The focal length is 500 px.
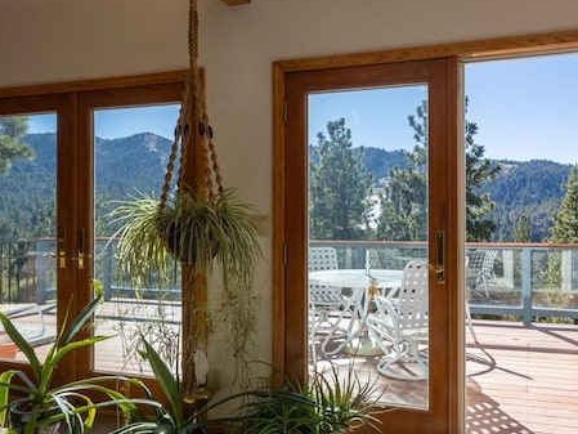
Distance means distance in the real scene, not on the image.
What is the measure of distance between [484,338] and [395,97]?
3.03 meters

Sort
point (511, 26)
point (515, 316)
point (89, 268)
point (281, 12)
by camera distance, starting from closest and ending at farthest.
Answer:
point (511, 26)
point (281, 12)
point (89, 268)
point (515, 316)

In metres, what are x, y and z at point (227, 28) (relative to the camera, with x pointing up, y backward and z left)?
(1.14, -3.09, 0.37)

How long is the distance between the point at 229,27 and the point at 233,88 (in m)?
0.37

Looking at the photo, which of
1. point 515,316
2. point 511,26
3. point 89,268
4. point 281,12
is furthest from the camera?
point 515,316

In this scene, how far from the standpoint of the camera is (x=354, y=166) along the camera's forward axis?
287cm

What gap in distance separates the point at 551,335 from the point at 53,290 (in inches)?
175

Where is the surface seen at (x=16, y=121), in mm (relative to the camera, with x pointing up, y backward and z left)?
(692, -3822, 1967)

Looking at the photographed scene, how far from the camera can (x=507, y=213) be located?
4.89 metres

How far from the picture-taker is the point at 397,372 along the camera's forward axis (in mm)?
2780

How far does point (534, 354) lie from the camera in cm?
436

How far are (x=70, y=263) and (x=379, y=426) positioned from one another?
2.32 metres

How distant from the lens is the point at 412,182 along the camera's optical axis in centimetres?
274

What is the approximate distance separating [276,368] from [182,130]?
4.69ft

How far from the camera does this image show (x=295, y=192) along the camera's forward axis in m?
2.96

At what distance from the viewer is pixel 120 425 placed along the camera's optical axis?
316 centimetres

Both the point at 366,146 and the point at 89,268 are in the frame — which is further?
the point at 89,268

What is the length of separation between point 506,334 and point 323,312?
2.80 meters

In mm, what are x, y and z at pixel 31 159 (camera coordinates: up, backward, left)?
(415, -3759, 1828)

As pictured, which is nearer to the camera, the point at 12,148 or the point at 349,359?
the point at 349,359

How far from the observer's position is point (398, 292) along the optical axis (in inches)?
109

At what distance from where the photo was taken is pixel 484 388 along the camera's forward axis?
3686 mm

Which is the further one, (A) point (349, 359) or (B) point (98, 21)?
(B) point (98, 21)
